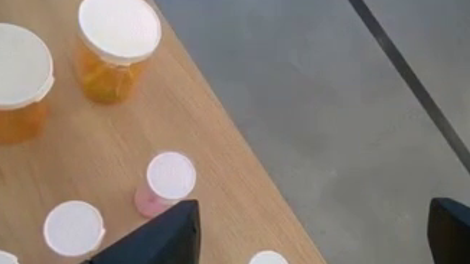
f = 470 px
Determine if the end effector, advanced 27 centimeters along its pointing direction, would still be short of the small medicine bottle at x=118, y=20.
No.
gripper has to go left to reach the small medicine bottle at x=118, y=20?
Yes.
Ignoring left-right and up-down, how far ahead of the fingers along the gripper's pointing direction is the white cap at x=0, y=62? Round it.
About 13 centimeters.
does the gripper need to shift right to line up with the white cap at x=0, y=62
No.
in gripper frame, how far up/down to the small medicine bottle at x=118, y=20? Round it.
3 centimeters up.
